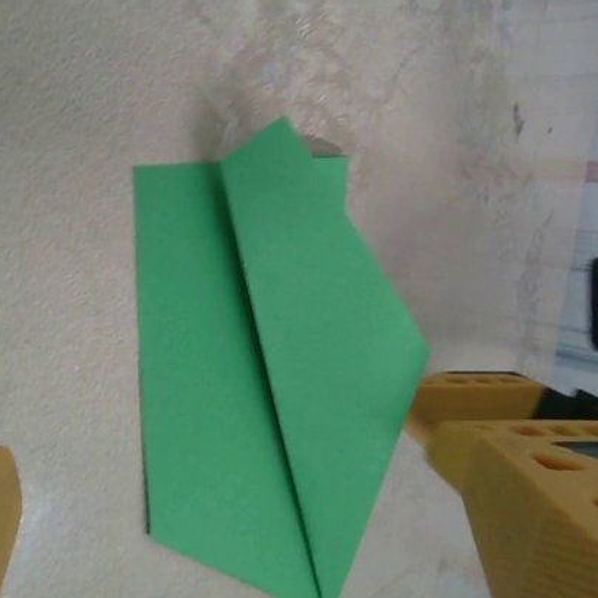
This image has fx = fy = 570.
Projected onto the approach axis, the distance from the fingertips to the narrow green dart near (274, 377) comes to 7.4 centimeters.
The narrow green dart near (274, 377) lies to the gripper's right.
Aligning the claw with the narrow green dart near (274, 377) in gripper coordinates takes 1.2 centimeters to the right and 4.0 centimeters down.
